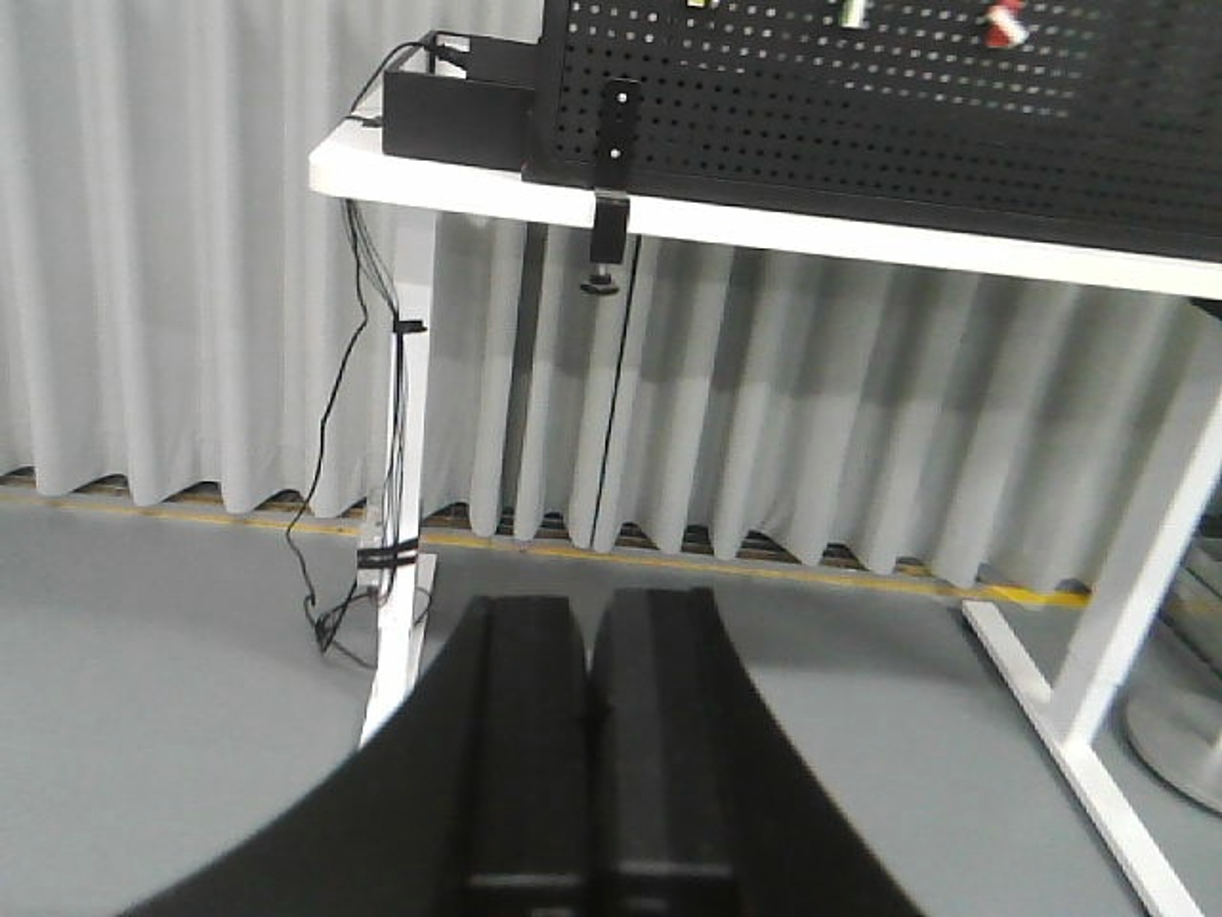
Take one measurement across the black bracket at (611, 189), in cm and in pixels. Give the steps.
Real size ~ 18.3 cm
Endpoints: (601, 295), (623, 79)
Size in the image = sqrt((623 - 601)**2 + (295 - 79)**2) = 217 px
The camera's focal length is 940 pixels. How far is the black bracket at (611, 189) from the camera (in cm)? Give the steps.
Depth = focal length * real size / size in the image = 940 * 18.3 / 217 = 79.3 cm
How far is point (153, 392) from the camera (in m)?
1.640
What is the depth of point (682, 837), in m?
0.072
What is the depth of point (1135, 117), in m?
0.828
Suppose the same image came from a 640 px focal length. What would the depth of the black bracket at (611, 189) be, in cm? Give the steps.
Depth = focal length * real size / size in the image = 640 * 18.3 / 217 = 54.0 cm
